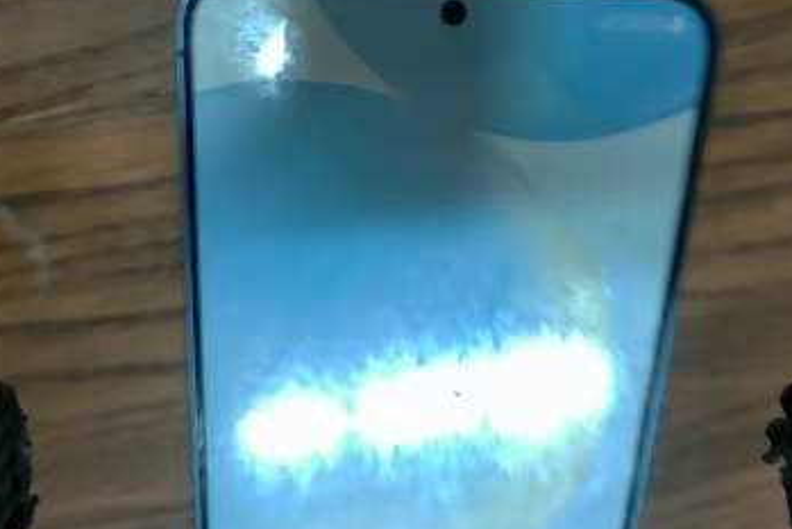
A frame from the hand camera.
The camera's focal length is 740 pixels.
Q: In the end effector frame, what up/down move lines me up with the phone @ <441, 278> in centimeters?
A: Up: 0.7 cm
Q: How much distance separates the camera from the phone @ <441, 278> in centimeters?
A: 11.3 cm
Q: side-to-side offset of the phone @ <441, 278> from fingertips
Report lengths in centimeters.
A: Right: 0.9 cm
